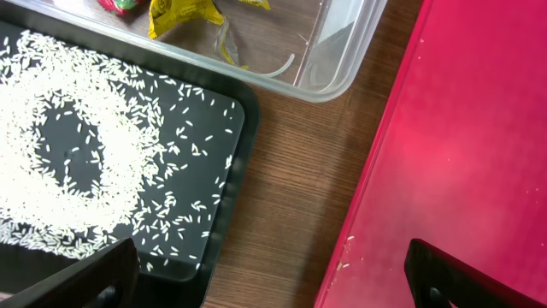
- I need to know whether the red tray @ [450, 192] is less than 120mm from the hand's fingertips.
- no
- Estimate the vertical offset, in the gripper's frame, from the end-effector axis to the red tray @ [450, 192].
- down by 75mm
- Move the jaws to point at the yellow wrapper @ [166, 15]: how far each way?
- left by 69mm; up by 75mm
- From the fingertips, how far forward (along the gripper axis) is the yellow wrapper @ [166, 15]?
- around 128mm
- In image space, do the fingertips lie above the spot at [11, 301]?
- yes
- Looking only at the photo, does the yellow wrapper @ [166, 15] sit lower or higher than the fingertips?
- higher
